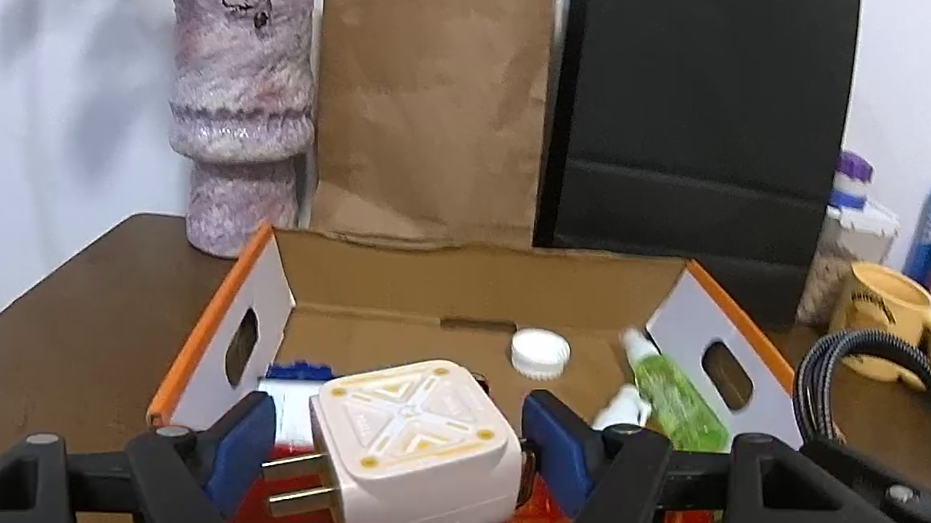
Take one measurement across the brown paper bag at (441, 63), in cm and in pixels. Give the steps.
True size: about 19.9 cm
Endpoints: (321, 54), (547, 72)
Size in the image = sqrt((547 - 321)^2 + (72 - 54)^2) = 227 px
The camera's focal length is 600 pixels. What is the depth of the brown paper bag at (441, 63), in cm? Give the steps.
Depth = focal length * true size / size in the image = 600 * 19.9 / 227 = 52.6 cm
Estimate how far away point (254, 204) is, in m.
0.511
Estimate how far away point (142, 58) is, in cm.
57.8
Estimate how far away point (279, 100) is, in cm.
47.2
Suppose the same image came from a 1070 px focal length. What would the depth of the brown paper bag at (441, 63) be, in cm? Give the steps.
Depth = focal length * true size / size in the image = 1070 * 19.9 / 227 = 93.8 cm
